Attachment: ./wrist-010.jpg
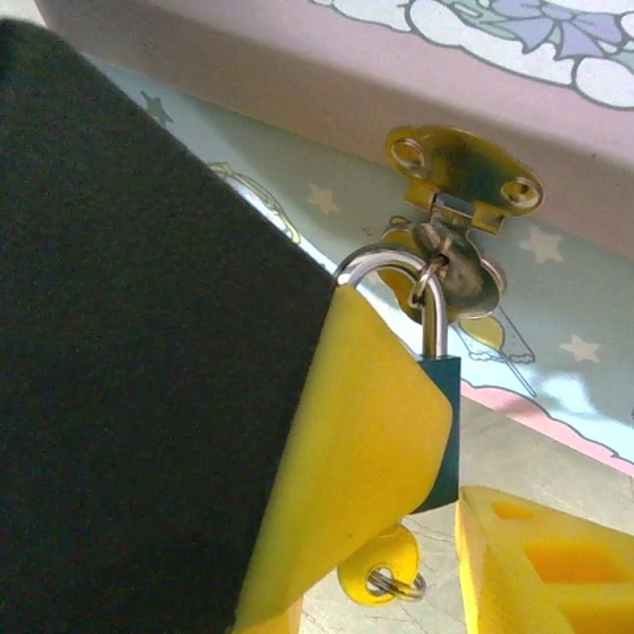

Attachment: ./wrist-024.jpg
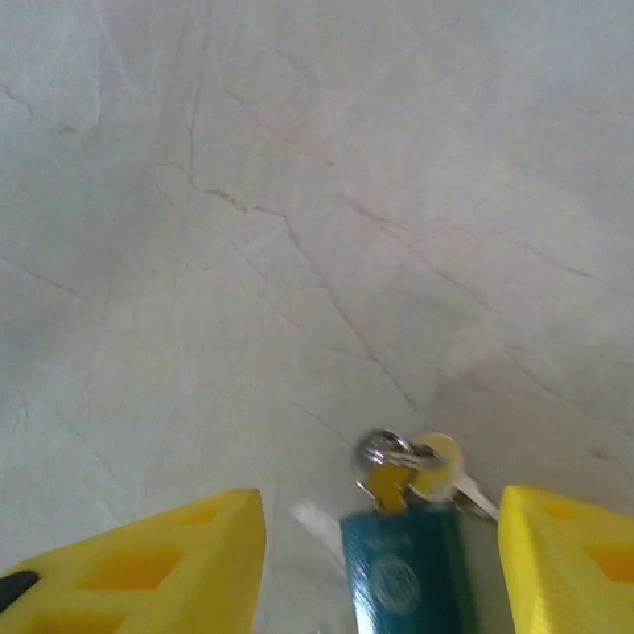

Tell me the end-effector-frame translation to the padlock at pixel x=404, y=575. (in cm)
0.5 cm to the right, 1.5 cm down, 0.1 cm back
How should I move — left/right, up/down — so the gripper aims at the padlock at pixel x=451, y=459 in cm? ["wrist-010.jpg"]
1.1 cm to the right, 1.4 cm up
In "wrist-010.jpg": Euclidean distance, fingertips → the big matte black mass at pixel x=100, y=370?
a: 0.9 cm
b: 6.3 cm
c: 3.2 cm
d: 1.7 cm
b
